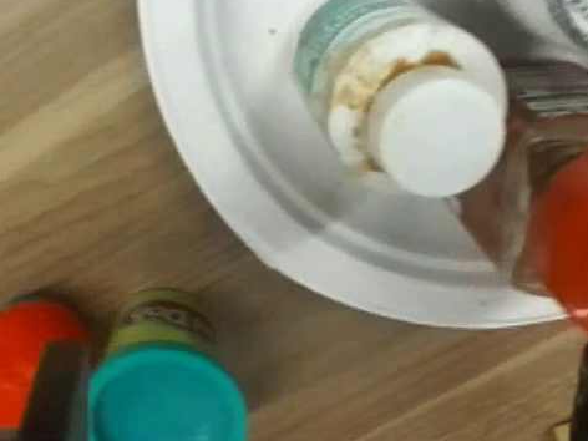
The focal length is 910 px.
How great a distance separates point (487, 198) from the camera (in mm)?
245

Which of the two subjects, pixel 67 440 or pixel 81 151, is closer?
pixel 67 440

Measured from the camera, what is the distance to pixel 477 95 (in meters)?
0.199

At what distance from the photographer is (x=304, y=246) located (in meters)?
0.292

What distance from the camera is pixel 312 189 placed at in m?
0.297

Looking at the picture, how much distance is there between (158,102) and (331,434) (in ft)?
0.462

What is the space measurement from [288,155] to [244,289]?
5.3cm

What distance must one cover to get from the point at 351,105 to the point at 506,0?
0.049 metres

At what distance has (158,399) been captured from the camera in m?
0.269

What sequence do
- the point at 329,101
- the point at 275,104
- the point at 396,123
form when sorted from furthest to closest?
the point at 275,104 > the point at 329,101 > the point at 396,123

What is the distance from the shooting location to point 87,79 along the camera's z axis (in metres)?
0.284

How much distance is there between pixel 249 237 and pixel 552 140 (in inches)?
3.99

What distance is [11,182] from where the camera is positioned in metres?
0.293

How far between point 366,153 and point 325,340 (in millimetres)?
121

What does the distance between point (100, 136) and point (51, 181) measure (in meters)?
0.023

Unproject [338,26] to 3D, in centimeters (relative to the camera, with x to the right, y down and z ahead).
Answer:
(1.1, -5.0, 23.9)

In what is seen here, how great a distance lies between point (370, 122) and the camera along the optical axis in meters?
0.206

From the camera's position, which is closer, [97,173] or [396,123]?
[396,123]

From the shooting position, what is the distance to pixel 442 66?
0.213 metres

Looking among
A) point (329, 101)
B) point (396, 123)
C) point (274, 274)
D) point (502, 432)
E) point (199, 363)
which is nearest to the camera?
point (396, 123)

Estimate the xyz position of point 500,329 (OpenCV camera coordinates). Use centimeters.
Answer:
(7.1, 3.8, 33.3)

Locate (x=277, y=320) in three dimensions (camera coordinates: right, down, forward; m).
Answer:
(-0.006, 0.035, 0.323)

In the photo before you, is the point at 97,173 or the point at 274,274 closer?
the point at 97,173
